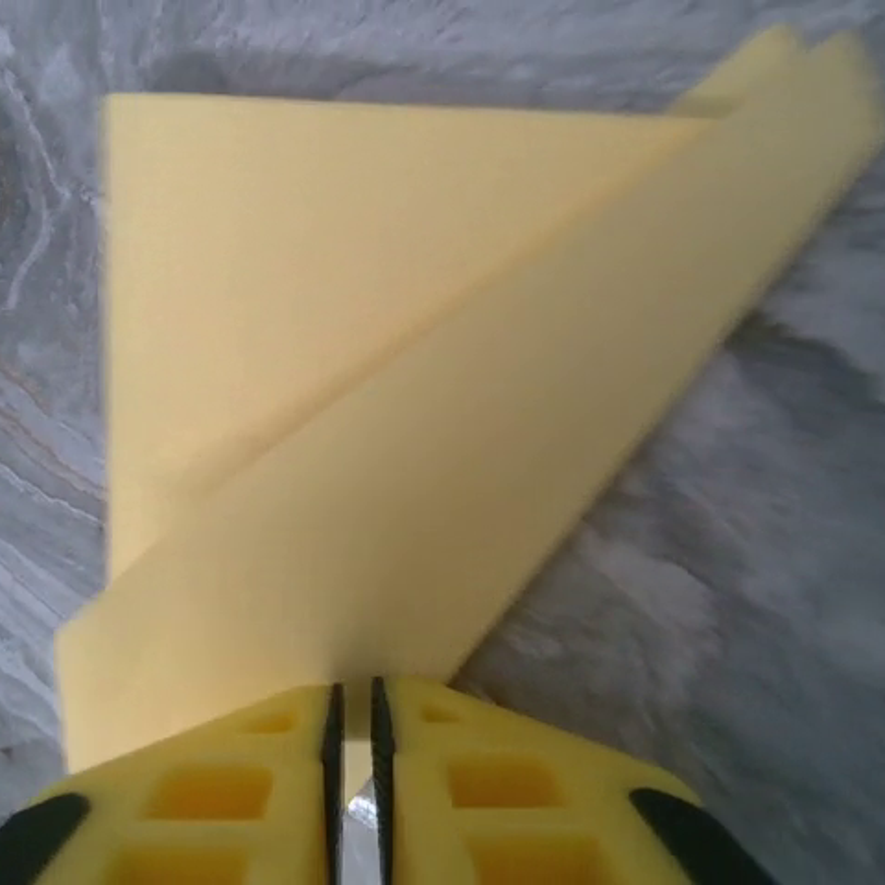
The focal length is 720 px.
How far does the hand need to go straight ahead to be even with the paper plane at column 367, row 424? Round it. About 1 centimeter.
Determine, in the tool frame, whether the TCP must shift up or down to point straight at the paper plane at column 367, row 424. You'd move up.
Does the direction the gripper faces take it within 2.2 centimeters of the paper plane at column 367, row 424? Nope.
